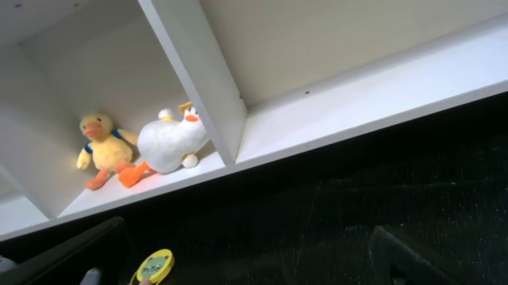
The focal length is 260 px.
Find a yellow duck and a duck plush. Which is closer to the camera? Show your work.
Yellow duck: pixel (106, 149), depth ≈ 45.6 cm
Duck plush: pixel (171, 139), depth ≈ 35.3 cm
Compare the depths: 35.3 < 45.6
Closer to the camera: duck plush
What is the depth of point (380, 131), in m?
0.30
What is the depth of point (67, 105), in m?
0.48
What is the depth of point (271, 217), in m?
0.35
